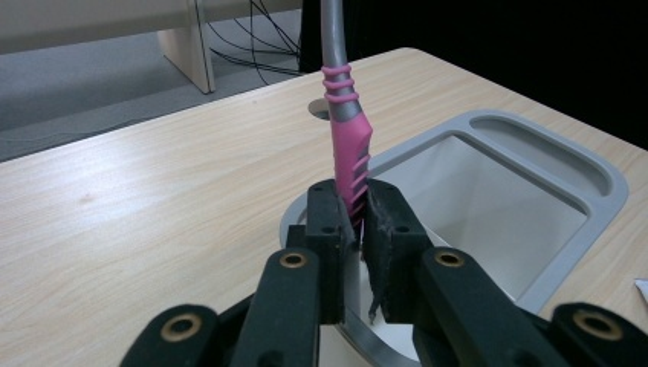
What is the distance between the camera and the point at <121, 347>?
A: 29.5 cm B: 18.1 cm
B
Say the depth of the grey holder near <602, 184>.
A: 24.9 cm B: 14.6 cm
B
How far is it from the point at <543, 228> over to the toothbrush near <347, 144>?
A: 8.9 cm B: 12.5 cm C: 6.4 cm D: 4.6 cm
B
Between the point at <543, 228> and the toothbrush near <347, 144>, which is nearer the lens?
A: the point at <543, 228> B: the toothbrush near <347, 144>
B
